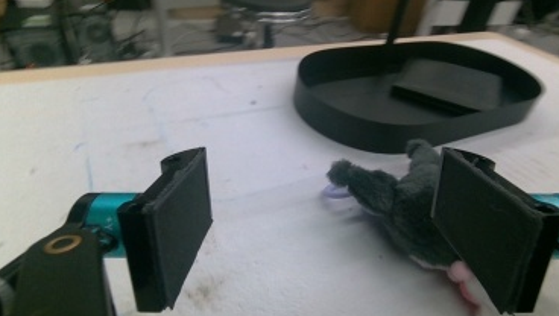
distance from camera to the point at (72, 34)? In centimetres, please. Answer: 131.7 centimetres
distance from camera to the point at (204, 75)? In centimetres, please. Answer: 35.8 centimetres
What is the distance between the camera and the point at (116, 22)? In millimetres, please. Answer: 2075 millimetres
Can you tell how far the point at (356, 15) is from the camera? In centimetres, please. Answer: 243.7 centimetres
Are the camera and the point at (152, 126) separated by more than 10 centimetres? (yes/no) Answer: Yes
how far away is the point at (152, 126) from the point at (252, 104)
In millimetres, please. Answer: 94 millimetres
